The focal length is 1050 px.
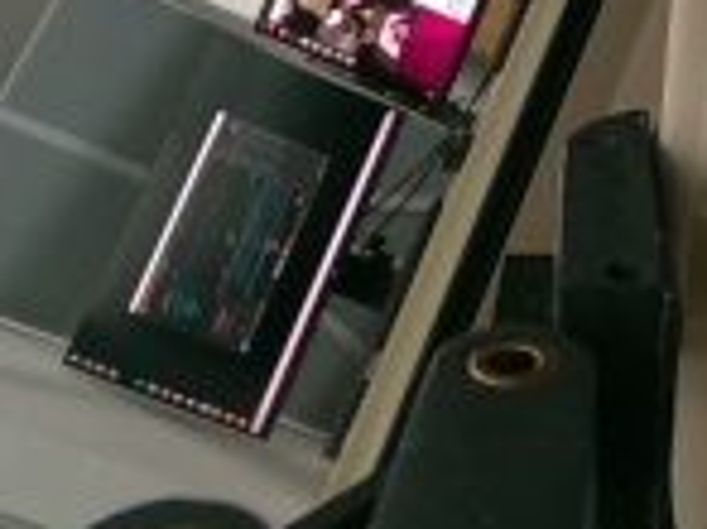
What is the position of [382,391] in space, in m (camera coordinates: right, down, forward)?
(0.047, 0.172, 1.492)

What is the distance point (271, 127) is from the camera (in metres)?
1.872

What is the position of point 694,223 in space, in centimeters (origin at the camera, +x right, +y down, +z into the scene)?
(3.1, -0.4, 9.3)

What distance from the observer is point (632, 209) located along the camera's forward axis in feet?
0.281

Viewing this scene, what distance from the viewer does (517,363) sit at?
74 millimetres

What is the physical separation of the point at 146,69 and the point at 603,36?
1035mm

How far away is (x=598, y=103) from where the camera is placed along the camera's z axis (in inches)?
57.32

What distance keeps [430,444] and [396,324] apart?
1513 mm

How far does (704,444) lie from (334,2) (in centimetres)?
180.1

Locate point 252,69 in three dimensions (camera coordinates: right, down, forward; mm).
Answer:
(-167, -341, 1875)

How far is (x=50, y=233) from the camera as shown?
2.167 metres

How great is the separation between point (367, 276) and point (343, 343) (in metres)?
0.288

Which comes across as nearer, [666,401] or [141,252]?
[666,401]

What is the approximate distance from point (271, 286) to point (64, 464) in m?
0.523

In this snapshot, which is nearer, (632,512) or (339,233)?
(632,512)

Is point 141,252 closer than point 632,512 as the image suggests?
No

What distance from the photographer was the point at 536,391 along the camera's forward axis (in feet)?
0.227

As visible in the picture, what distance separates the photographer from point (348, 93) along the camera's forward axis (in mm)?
1861

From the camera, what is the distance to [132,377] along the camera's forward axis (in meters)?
1.895

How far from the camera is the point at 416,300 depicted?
1.523m

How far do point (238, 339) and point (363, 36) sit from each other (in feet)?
1.837
